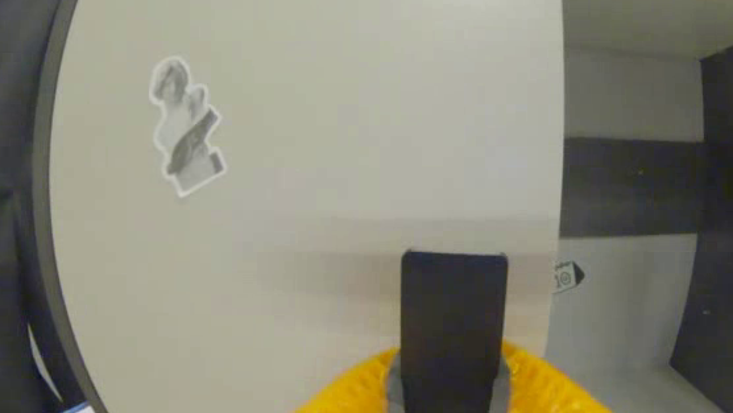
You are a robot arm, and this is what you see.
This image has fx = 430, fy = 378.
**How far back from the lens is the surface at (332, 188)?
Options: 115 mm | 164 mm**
164 mm

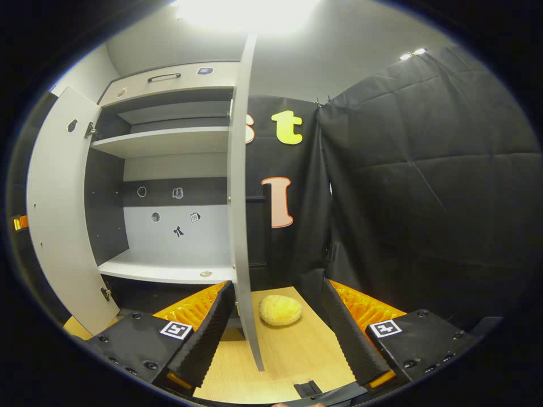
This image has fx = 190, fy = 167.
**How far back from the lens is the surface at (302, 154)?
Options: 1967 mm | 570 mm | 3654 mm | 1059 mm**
1059 mm

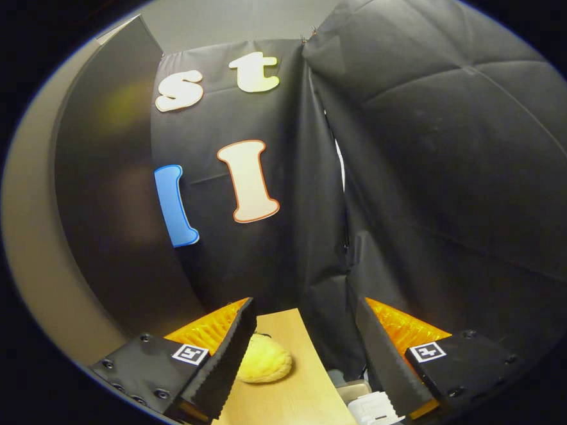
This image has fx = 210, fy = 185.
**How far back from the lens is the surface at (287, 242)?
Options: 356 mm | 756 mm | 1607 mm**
756 mm

